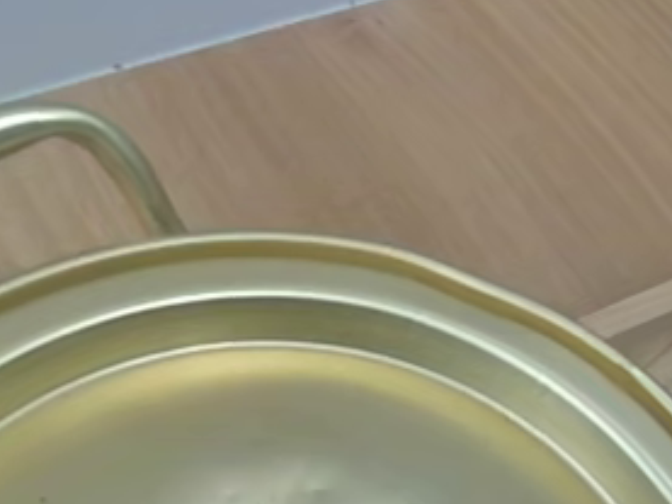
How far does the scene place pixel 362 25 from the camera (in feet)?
1.009

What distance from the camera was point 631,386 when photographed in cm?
15.0

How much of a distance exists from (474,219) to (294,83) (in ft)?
0.225

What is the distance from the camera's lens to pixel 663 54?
1.032ft

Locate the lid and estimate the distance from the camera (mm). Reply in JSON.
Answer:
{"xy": [49, 495], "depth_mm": 138}

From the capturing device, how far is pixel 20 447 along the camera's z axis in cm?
13.9

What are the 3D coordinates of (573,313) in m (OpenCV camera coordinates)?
(0.065, 0.017, 0.253)

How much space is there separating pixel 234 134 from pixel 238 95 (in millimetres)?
15

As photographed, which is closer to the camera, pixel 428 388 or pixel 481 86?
pixel 428 388

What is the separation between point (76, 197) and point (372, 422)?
0.137 meters

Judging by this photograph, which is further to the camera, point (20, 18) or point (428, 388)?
point (20, 18)

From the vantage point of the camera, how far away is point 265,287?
15.3 centimetres

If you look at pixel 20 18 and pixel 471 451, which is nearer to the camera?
pixel 471 451

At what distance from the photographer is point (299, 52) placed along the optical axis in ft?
0.975

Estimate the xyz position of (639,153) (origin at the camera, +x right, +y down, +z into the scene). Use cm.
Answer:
(9.3, -3.0, 28.9)

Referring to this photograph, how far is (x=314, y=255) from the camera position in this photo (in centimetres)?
15.0

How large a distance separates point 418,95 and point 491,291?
14.8cm

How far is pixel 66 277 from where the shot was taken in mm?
147
